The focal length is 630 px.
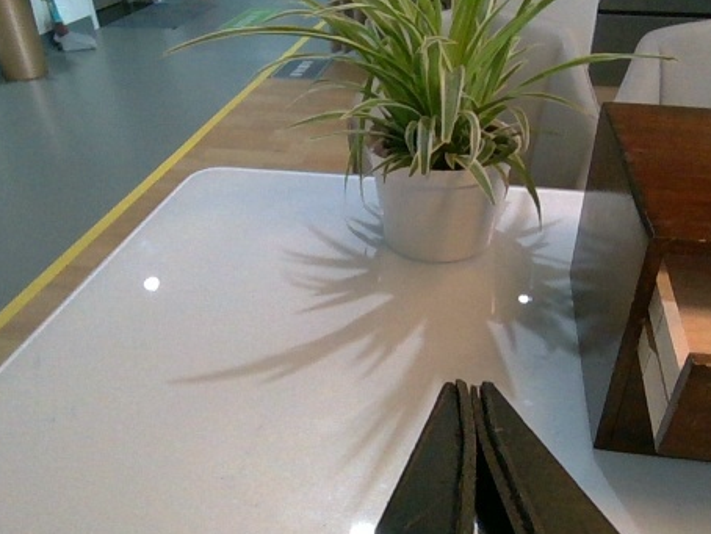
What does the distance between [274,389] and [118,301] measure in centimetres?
23.8

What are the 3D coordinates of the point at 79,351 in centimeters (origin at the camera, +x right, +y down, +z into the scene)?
(-27.1, 8.3, 63.5)

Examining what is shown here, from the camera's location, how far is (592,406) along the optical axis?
508mm

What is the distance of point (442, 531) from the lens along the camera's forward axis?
6.6cm

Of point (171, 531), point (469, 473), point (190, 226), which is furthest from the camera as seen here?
point (190, 226)

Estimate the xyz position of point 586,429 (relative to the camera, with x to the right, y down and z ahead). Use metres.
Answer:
(0.195, 0.138, 0.512)

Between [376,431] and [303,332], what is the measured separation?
15.4 cm

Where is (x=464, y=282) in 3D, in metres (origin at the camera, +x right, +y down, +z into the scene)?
(0.125, 0.018, 0.707)

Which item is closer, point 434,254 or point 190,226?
point 434,254

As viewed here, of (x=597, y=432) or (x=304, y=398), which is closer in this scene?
(x=597, y=432)

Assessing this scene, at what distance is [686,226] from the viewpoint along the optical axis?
38.3 centimetres

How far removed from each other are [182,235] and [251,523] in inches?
17.74

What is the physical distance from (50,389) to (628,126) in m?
0.573

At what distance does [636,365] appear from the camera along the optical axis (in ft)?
1.409

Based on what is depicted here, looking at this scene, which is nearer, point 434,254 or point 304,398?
point 304,398

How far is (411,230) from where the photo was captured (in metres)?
0.719

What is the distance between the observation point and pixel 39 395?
1.918 feet

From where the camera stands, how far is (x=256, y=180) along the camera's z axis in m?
0.949

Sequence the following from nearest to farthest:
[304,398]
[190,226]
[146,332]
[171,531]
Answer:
1. [171,531]
2. [304,398]
3. [146,332]
4. [190,226]

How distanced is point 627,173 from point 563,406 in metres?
0.211

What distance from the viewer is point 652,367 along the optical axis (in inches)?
15.09

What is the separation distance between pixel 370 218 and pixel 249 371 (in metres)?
0.315

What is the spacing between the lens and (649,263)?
1.268ft
